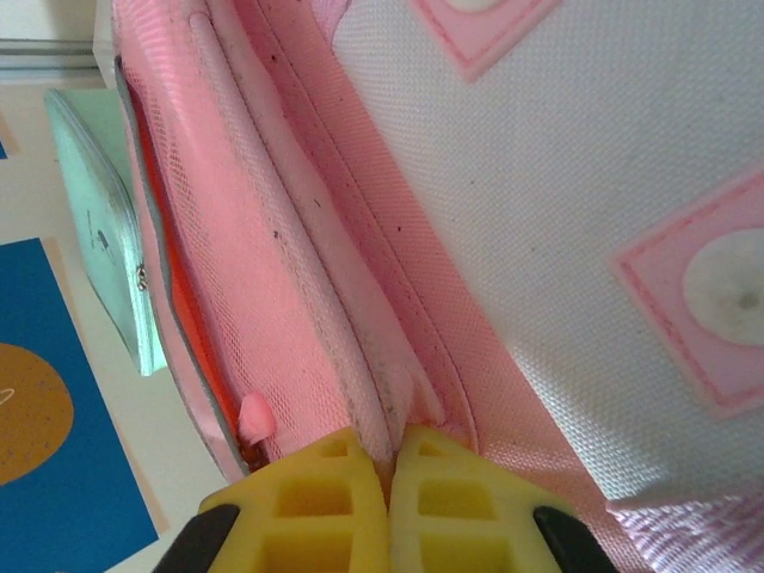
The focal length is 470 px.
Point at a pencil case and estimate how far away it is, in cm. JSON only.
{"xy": [86, 116], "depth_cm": 42.0}
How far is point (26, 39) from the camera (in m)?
0.60
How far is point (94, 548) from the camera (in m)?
0.55
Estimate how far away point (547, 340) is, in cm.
9.4
